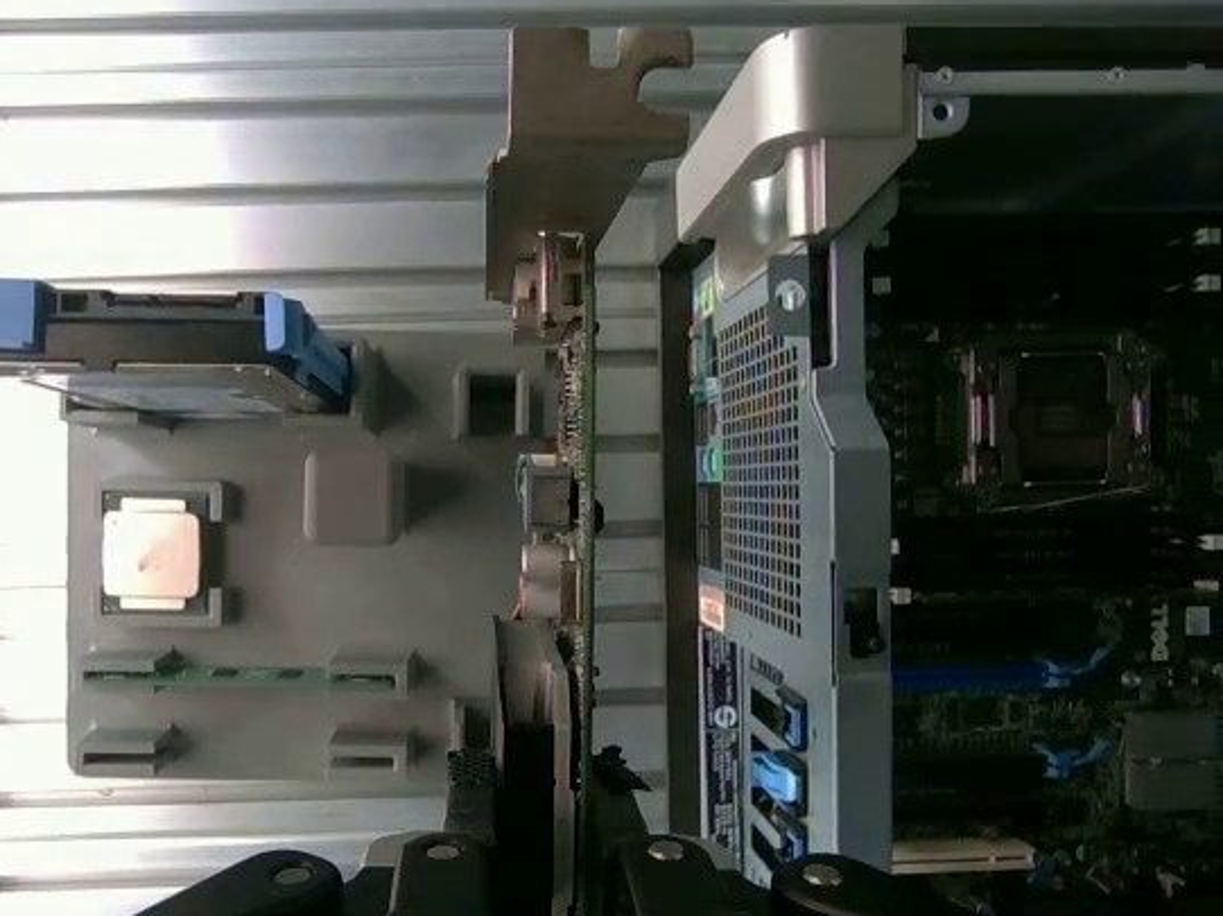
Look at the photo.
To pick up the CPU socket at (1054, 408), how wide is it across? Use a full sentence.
A grasp on the CPU socket at (1054, 408) requires a jaw opening of about 3.3 inches.

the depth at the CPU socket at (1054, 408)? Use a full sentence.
From where the picture was taken, the CPU socket at (1054, 408) is about 15.7 inches away.

